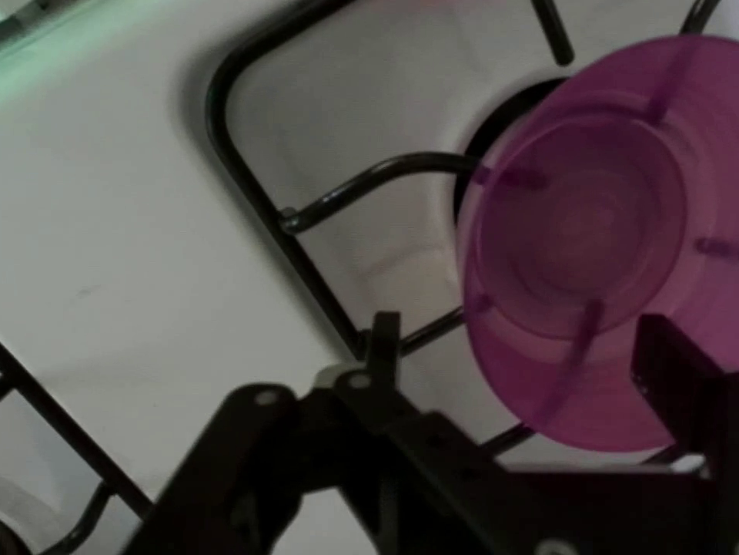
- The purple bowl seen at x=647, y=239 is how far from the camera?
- 20.6 centimeters
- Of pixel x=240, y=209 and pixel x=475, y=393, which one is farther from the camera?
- pixel x=475, y=393
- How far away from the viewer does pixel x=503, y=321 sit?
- 20.8 centimeters
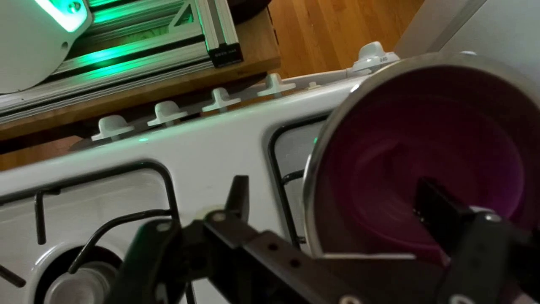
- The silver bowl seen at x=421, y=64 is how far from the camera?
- 17.8 centimeters
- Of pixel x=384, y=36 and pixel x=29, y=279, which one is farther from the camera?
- pixel x=384, y=36
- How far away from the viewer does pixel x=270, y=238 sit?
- 9.5 centimeters
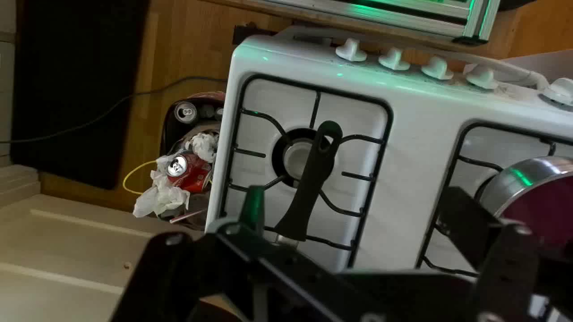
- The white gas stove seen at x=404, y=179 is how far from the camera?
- 50.8 centimeters
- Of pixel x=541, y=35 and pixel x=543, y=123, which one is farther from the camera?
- pixel x=541, y=35
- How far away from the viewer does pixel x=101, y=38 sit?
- 145.7 centimeters
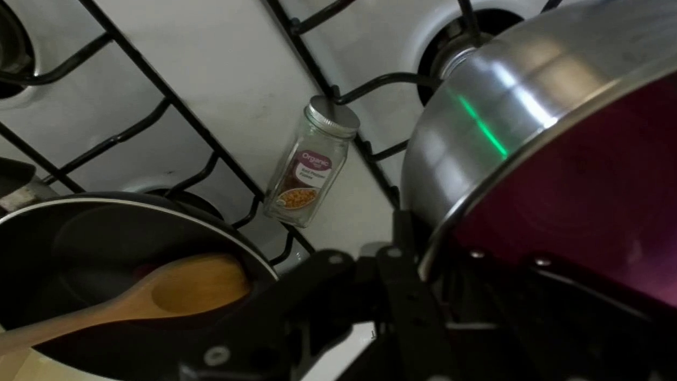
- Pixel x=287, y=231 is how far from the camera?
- 41.0 centimeters
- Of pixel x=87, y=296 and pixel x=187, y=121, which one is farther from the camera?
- pixel x=87, y=296
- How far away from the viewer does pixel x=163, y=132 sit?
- 35.1 centimeters
